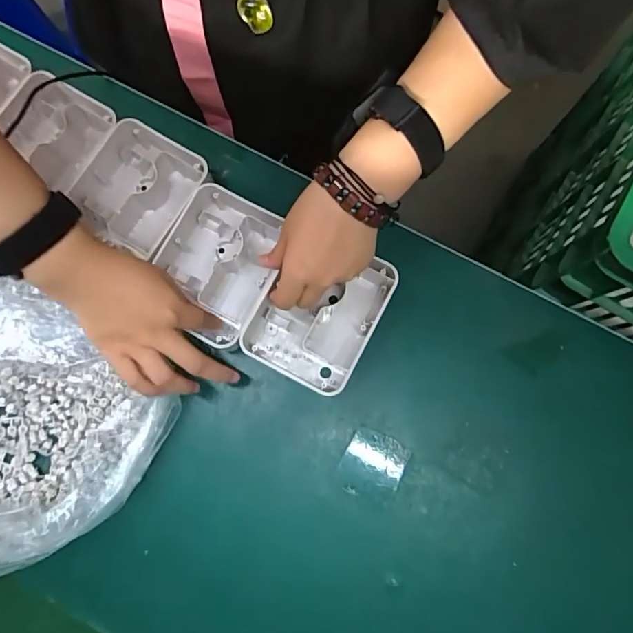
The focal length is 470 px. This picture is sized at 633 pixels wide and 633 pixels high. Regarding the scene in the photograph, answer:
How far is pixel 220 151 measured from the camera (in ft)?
1.567

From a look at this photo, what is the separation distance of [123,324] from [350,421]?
210 mm

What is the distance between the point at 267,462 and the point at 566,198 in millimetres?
528

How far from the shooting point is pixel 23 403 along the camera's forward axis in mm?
414

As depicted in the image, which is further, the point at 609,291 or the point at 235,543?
the point at 609,291

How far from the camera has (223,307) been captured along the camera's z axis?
0.442 metres

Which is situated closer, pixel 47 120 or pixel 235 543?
pixel 235 543

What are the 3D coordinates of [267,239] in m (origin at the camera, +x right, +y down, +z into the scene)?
(-0.048, -0.075, 0.454)

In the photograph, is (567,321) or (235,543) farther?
(567,321)

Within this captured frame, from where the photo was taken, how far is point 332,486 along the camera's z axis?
41.3cm

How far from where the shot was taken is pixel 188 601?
15.17 inches

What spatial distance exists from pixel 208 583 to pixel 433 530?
0.196 metres

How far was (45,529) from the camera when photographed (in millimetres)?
333

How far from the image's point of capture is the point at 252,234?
454 mm

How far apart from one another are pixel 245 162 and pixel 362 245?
7.55 inches

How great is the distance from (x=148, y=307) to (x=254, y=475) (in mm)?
177

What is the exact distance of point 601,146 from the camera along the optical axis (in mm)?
617

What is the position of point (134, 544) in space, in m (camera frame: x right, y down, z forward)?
(-0.155, 0.194, 0.398)

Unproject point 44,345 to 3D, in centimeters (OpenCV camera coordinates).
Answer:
(-21.2, 2.2, 36.6)

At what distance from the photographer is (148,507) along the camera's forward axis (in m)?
0.405

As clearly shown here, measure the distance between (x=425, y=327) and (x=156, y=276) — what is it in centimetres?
24.1
